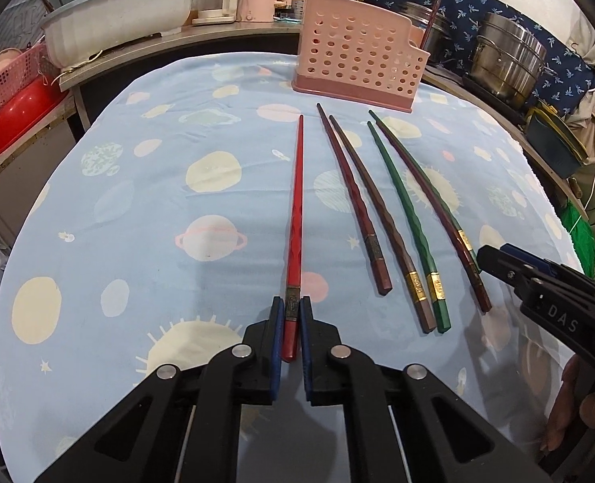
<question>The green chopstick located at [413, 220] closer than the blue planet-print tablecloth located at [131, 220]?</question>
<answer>no</answer>
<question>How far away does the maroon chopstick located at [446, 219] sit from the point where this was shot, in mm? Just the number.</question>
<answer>181</answer>
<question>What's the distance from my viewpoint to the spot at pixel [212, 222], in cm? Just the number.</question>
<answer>15.3</answer>
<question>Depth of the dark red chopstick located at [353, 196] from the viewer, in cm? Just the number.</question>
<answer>18.0</answer>
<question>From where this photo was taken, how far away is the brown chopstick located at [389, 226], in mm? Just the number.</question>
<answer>167</answer>
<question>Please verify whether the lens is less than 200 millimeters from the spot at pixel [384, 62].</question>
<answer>no</answer>
